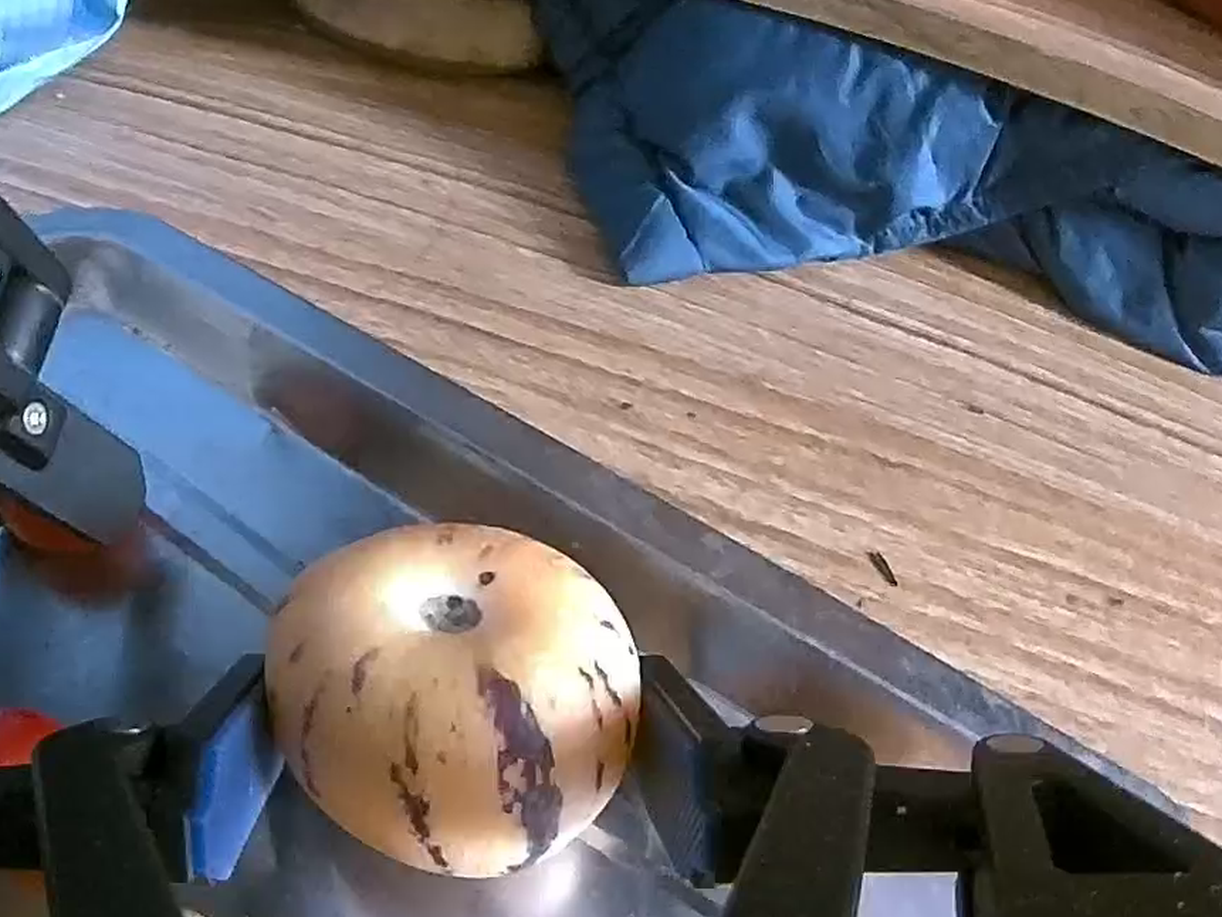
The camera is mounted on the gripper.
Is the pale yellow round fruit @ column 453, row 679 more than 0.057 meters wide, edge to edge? no
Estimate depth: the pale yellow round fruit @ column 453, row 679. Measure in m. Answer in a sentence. As far as I can tell, the pale yellow round fruit @ column 453, row 679 is 0.117 meters from the camera.
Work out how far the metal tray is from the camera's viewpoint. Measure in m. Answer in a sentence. From the lens, the metal tray is about 0.212 meters away.
